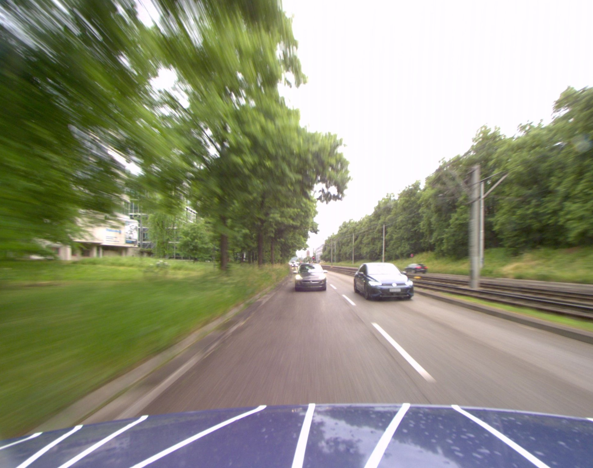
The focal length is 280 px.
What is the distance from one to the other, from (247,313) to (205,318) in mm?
2618

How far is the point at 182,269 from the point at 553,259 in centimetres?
3711

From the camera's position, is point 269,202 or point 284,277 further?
point 284,277

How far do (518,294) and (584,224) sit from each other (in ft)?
49.2

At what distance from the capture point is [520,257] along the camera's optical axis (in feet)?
92.4

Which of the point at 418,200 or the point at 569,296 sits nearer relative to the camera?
the point at 569,296

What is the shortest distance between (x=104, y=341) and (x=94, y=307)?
3.62 m

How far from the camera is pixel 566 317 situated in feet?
26.0

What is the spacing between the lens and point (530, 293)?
13.8m

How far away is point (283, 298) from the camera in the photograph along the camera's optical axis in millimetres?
13081

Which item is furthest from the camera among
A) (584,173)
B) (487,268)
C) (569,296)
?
(487,268)

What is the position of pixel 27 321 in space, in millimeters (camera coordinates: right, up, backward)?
(-4491, -1493, -4830)

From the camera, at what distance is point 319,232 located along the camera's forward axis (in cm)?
3116

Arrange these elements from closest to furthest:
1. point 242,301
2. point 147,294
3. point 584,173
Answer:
1. point 147,294
2. point 242,301
3. point 584,173

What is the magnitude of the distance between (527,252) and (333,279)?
2149 centimetres

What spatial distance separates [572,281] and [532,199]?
11684 mm

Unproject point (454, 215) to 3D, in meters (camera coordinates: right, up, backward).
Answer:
(22.00, 2.42, -37.89)

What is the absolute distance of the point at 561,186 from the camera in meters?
26.3

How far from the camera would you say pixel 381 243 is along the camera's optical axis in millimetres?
69974

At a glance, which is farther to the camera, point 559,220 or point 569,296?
point 559,220

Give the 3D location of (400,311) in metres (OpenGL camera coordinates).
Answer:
(3.38, -2.51, -8.65)

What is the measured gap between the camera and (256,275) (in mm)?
12093

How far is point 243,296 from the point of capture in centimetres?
955
